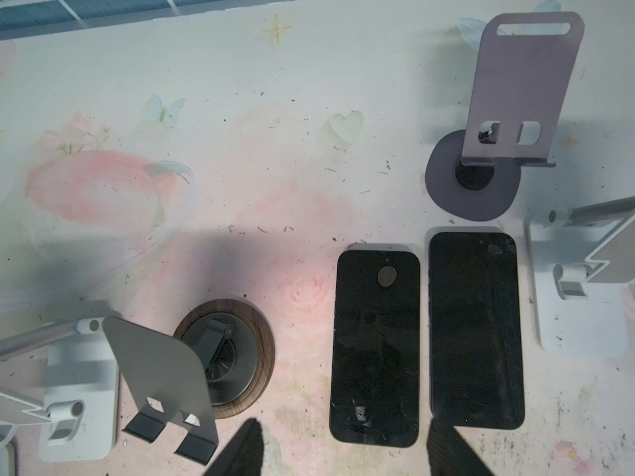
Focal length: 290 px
The lateral shift required before the jaws line up with the purple stand near (518,89) is 12 centimetres right.
In the tool frame, the up-or-down offset from the tool line to the purple stand near (518,89) is 10 centimetres up.
The purple stand near (518,89) lies ahead of the gripper tips, along the gripper axis, by 16 centimetres.
